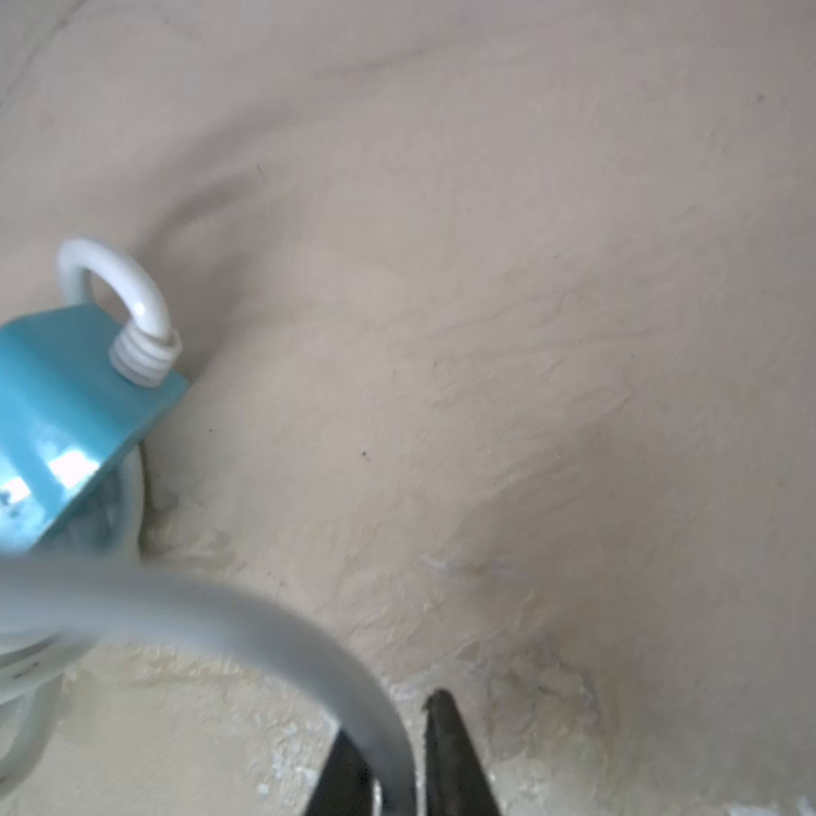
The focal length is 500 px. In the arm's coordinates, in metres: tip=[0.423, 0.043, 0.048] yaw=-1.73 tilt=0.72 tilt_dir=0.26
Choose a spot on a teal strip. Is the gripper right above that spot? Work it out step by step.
Teal strip: at (19, 434)
Going straight down, the gripper lands at: (404, 729)
Offset right in the image ≈ -0.074 m
Offset up in the image ≈ 0.053 m
Image right, in the arm's axes = (cos(yaw), sin(yaw)) = (cos(-1.73), sin(-1.73)) = (-0.159, -0.987)
Image up, in the arm's axes = (-sin(yaw), cos(yaw)) = (0.987, -0.159)
Move = offset right × image right + offset up × image up = -0.074 × (-0.159, -0.987) + 0.053 × (0.987, -0.159) = (0.064, 0.065) m
Goal = tip + move = (0.423, 0.043) + (0.064, 0.065) = (0.487, 0.108) m
Distance to move = √(0.064² + 0.065²) = 0.091 m
Lined up (within 0.02 m)? 0.091 ≥ 0.02, so no
